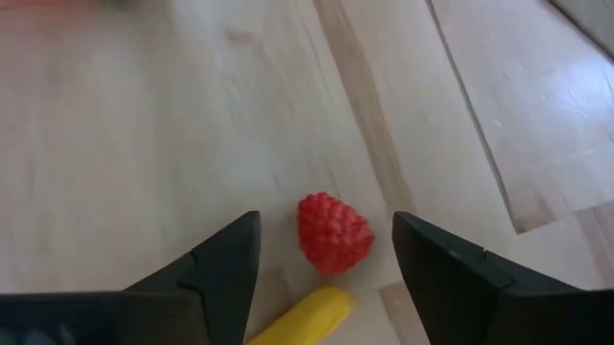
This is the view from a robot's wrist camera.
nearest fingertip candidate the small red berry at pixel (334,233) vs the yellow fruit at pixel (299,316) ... The small red berry
